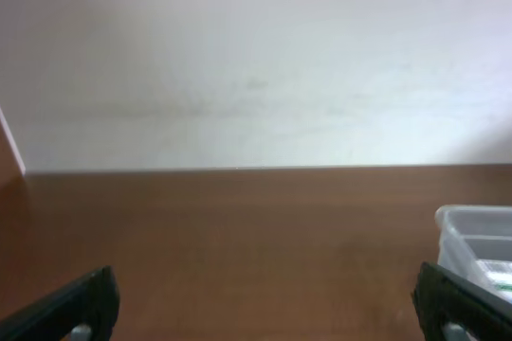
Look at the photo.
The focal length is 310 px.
Query: Which way must you shift to be aligned with the container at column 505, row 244: left or right?
Result: Right.
Query: Would the hand remain short of the container following a 0.068 m forward move along its axis? Write 1 for yes and 0 for no.
Result: 1
